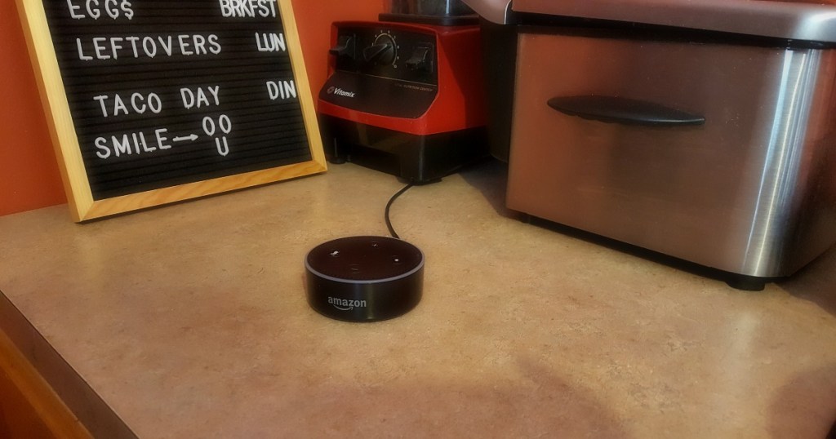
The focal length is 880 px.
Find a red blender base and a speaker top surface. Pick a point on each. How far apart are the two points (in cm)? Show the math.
Red blender base: at (405, 99), depth: about 94.4 cm
Speaker top surface: at (364, 277), depth: about 67.1 cm
Offset across the image: about 17.6 cm
Depth offset = 94.4 - 67.1 = 27.3 cm
Straight-line distance = sqrt(offset across the image^2 + depth offset^2) = sqrt(17.6^2 + 27.3^2) = 32.5 cm
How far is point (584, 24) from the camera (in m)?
0.760
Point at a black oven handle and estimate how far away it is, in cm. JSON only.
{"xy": [624, 111], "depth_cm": 73.6}
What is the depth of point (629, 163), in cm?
75.7
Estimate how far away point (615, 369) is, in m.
0.622
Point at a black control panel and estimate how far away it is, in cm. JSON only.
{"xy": [387, 54], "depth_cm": 95.1}
